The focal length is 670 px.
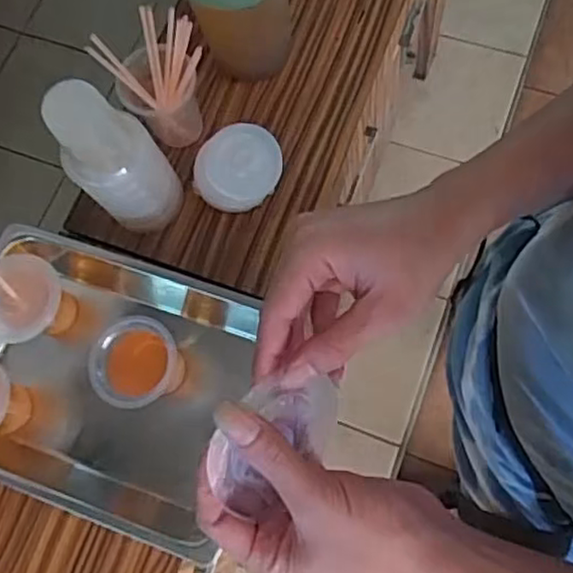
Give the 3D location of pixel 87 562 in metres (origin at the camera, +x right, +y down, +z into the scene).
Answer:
(-0.205, 0.282, 0.733)

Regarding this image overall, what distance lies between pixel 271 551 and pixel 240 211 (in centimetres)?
48.0

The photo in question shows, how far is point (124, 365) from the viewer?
0.74 metres

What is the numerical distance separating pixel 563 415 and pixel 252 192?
0.48 metres

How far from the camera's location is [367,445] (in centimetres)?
127.2

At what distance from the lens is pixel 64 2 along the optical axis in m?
1.54

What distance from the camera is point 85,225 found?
0.81 meters

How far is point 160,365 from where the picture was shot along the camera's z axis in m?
0.74

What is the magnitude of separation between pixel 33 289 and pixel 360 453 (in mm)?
748

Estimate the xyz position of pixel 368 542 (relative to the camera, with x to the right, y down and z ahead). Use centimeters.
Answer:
(4.2, 12.8, 35.4)

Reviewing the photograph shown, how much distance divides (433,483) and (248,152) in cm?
83.5

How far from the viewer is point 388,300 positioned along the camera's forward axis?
1.167 feet

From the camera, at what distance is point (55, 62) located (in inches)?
61.63

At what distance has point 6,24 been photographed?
158.7 centimetres

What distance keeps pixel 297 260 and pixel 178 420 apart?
19.93 inches

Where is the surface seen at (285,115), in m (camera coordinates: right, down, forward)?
(-0.001, -0.219, 0.832)

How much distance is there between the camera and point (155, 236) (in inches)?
32.10
